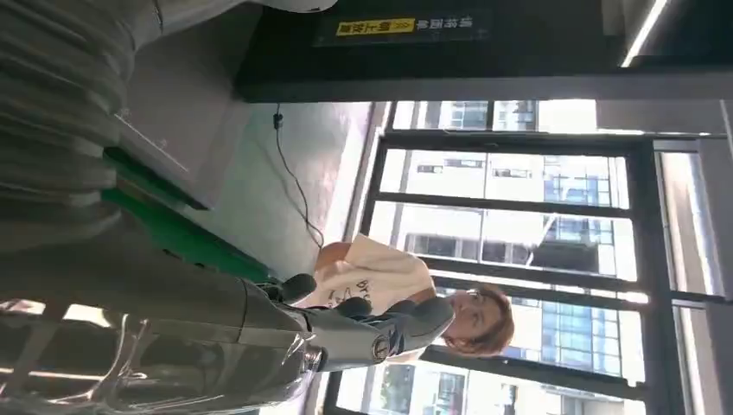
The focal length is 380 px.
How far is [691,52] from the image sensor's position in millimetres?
322

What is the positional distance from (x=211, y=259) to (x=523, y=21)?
0.46 meters

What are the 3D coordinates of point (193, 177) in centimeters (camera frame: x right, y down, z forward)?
(-18.9, -3.5, 40.4)

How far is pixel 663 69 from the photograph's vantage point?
0.32m

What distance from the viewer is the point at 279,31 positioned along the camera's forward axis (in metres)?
0.46

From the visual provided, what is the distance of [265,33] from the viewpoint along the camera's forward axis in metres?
0.47

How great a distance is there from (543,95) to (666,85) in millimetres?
101

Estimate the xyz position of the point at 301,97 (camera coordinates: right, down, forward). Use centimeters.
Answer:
(-7.8, -13.5, 44.5)

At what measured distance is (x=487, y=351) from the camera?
98.4cm

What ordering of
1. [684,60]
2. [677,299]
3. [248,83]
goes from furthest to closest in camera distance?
[677,299], [248,83], [684,60]

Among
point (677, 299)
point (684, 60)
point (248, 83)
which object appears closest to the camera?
point (684, 60)

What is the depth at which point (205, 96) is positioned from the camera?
0.40 meters

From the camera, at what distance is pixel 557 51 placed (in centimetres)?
35.7

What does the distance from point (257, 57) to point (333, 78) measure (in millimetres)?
113

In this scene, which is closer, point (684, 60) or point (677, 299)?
point (684, 60)

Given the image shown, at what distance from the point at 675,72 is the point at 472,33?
184 millimetres

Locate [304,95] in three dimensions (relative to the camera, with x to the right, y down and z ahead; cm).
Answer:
(-7.4, -13.6, 44.3)

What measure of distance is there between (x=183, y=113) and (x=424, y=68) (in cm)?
25.2

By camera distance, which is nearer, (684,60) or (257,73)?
(684,60)

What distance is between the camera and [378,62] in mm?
408

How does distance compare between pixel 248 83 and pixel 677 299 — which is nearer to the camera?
pixel 248 83

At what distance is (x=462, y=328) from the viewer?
3.299ft

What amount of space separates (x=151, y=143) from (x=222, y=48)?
0.15 m
